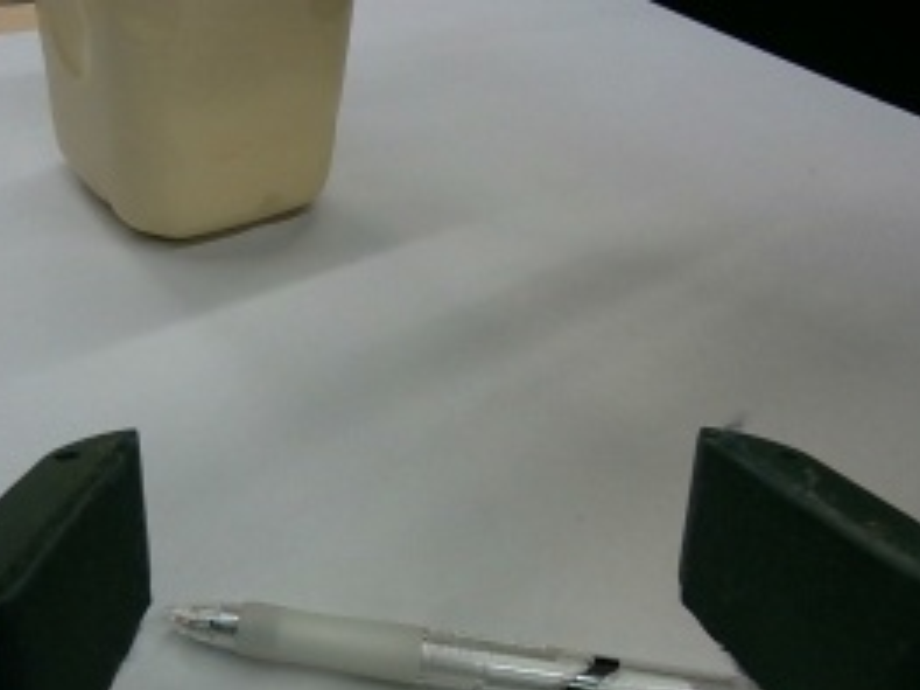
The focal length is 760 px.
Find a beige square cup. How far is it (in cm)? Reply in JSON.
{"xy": [194, 82], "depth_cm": 21.9}
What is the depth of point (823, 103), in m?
0.470
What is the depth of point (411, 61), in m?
0.425
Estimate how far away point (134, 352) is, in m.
0.224
